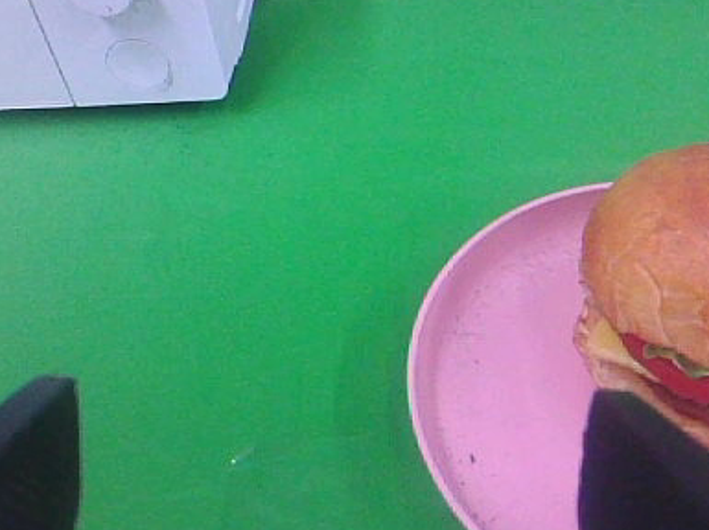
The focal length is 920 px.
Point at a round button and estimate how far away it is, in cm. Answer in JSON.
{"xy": [137, 61], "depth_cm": 50.7}
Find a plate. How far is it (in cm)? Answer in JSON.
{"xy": [499, 387], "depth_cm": 39.2}
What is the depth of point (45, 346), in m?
0.45
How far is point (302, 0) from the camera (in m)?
0.60
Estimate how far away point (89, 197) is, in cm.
51.7
